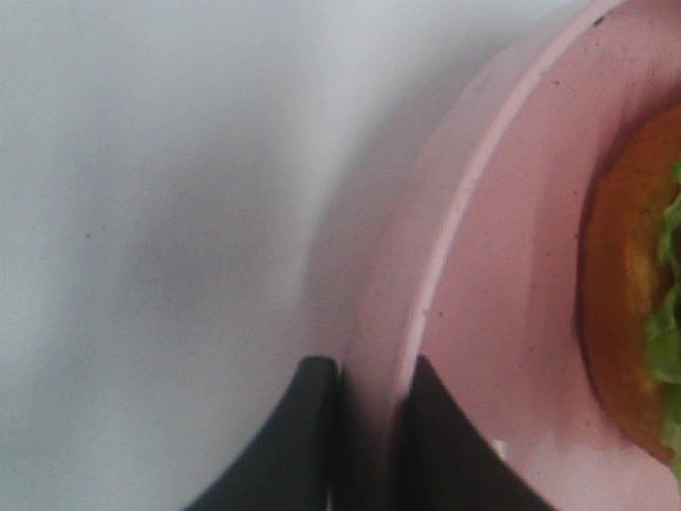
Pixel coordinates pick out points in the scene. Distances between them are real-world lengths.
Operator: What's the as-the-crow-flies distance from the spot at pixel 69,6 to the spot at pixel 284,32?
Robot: roughly 4.9 cm
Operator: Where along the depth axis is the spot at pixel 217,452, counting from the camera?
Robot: roughly 16.2 cm
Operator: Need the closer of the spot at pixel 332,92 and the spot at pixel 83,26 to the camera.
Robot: the spot at pixel 83,26
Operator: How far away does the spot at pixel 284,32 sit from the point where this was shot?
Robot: roughly 16.9 cm
